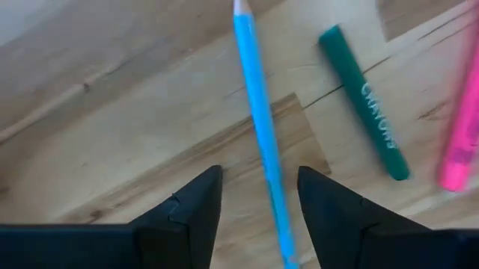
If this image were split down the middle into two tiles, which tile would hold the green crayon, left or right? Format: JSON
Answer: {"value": "right"}
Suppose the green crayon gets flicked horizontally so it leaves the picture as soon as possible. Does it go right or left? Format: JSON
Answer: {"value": "right"}
